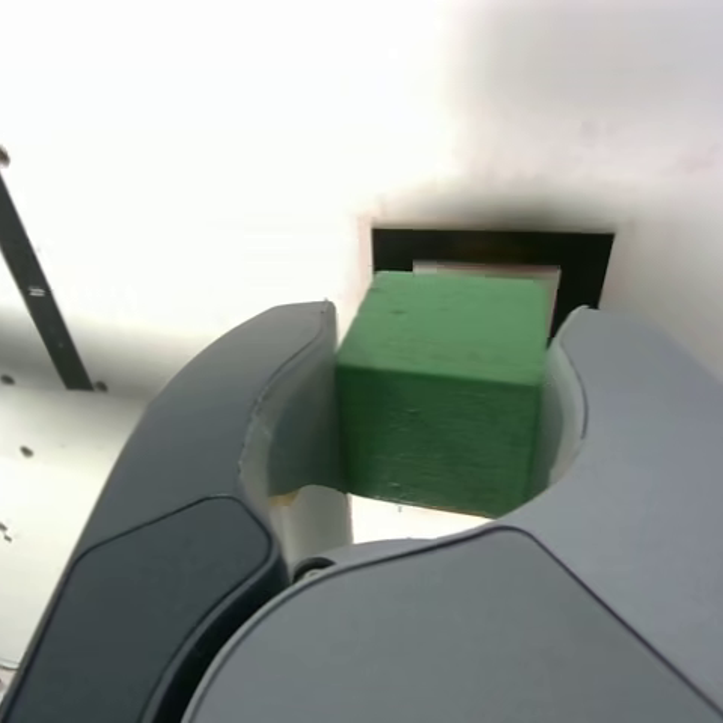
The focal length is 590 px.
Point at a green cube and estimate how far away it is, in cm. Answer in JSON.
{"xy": [442, 350], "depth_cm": 11.2}
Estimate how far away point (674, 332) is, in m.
0.252
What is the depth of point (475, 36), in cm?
19.9
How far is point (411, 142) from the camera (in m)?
0.225
